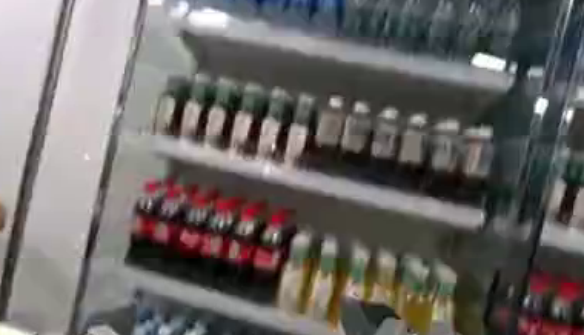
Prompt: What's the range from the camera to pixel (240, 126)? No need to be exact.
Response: 130 centimetres

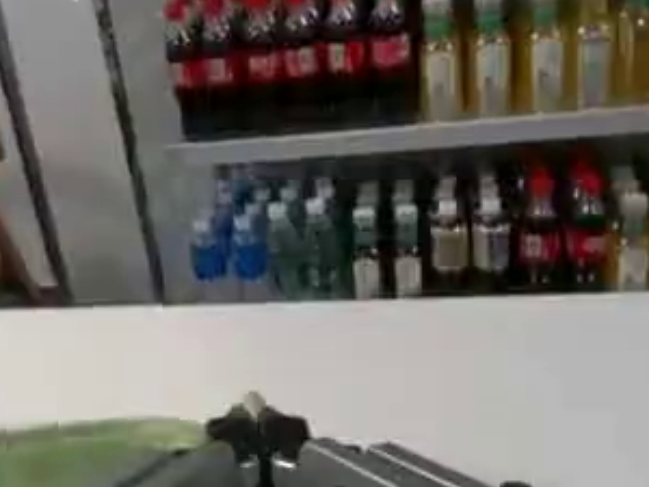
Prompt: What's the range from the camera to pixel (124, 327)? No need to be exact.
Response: 52 centimetres

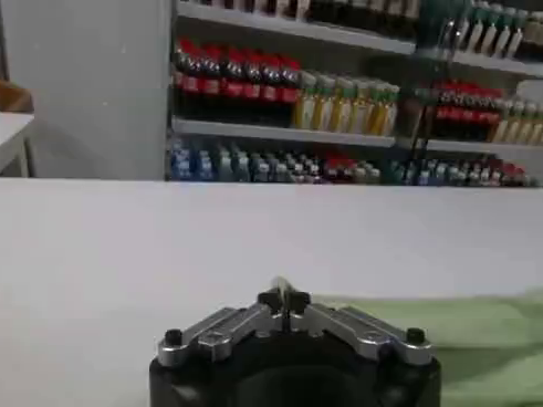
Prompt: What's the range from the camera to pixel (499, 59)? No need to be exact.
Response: 157 centimetres

